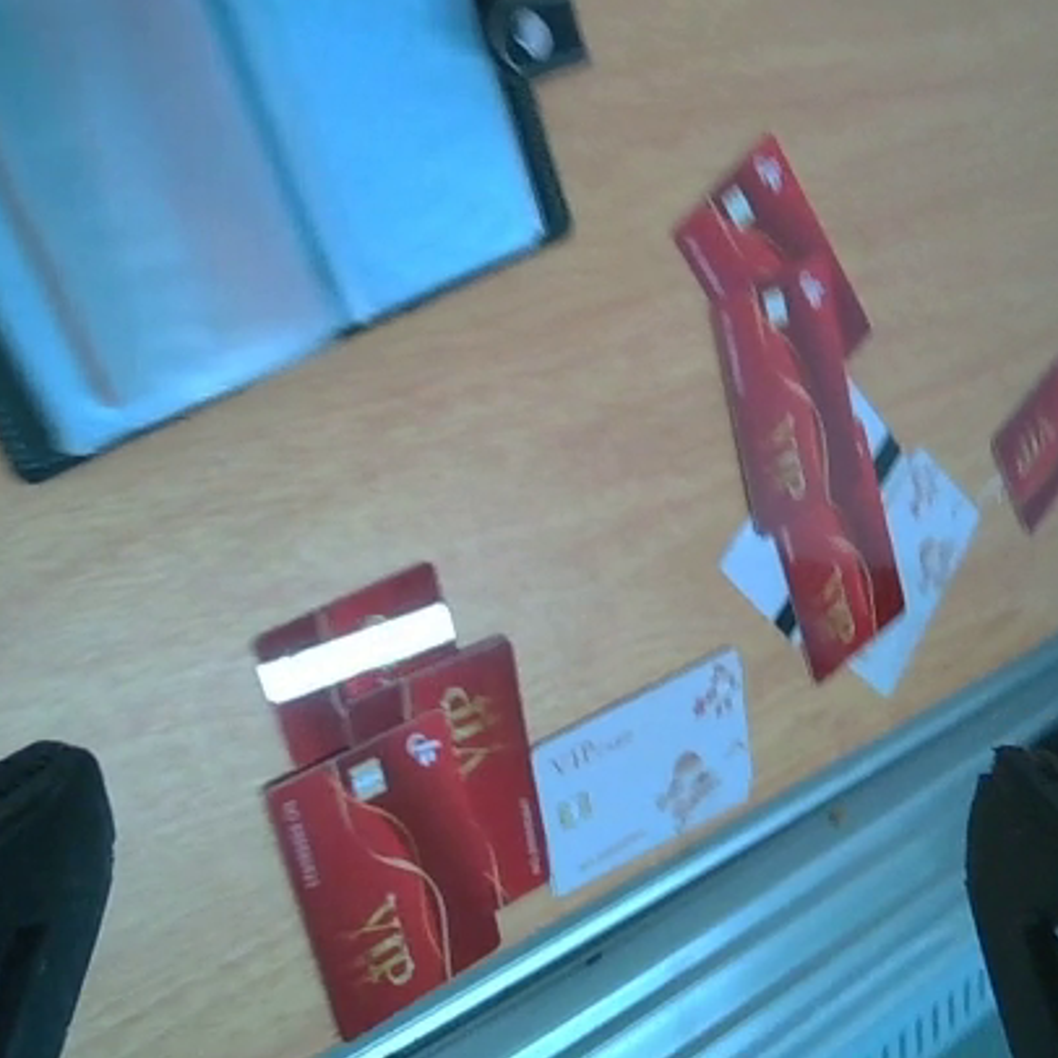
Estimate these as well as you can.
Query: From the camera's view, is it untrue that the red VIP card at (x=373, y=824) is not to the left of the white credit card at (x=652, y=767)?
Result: yes
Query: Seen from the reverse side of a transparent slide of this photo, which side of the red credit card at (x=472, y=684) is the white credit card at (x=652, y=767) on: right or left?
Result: left
